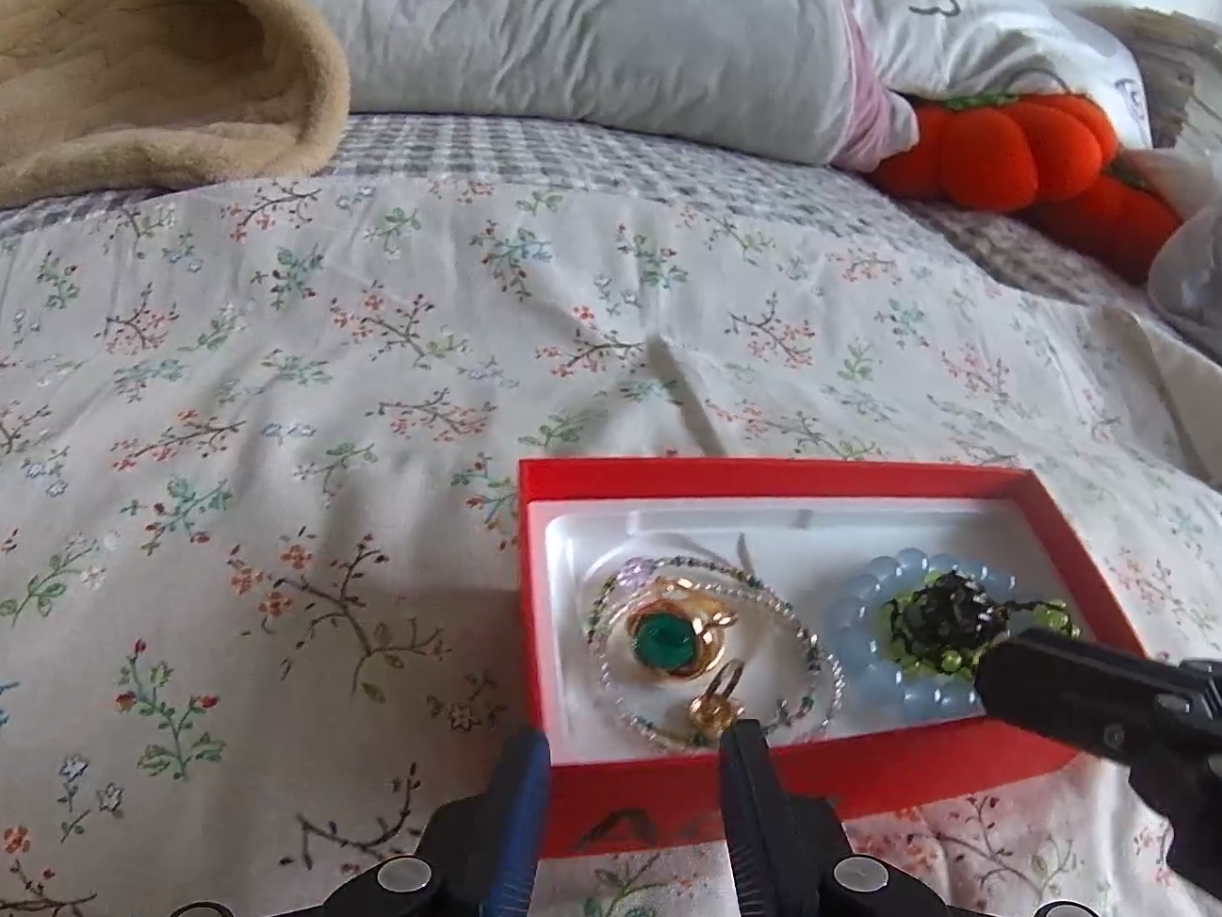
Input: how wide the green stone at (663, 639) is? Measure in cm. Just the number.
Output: 1.6
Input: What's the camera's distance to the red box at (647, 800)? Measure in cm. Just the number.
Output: 14.5
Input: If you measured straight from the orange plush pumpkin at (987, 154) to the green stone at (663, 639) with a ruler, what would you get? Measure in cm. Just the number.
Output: 77.3
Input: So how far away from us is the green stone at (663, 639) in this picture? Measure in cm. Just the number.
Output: 16.8
